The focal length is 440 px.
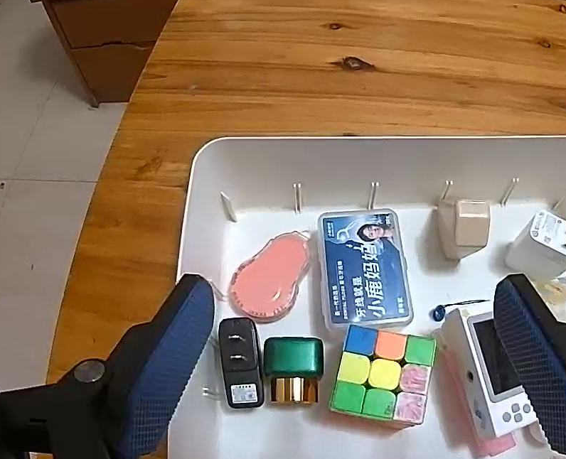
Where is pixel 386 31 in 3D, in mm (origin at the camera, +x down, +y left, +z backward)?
(-222, -113, -443)

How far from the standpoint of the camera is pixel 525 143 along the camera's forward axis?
0.276 metres

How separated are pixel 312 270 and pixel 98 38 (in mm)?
1080

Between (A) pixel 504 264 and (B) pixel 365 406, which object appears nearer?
(B) pixel 365 406

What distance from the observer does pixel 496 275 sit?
303 millimetres

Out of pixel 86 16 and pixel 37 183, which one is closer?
pixel 86 16

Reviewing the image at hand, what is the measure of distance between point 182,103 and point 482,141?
281 mm

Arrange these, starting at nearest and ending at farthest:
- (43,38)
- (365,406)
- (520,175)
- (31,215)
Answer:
1. (365,406)
2. (520,175)
3. (31,215)
4. (43,38)

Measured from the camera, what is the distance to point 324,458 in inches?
10.12

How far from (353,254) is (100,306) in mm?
198

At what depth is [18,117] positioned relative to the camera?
4.469 feet

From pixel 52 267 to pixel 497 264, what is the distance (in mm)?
1116

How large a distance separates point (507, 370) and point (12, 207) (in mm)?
1377

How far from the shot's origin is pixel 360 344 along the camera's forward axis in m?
0.239

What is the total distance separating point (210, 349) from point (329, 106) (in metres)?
0.240

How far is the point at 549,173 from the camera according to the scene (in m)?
0.301

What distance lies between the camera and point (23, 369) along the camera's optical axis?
0.955 m

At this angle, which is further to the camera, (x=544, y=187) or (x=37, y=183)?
(x=37, y=183)

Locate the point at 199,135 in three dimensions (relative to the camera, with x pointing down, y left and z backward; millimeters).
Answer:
(-84, 78, -388)

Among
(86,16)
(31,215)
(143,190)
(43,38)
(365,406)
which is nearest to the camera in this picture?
(365,406)

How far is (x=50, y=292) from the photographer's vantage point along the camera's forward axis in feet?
3.441

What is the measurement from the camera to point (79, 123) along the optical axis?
130.9 centimetres

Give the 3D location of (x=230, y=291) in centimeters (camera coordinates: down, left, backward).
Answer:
(4.5, 3.9, -31.2)
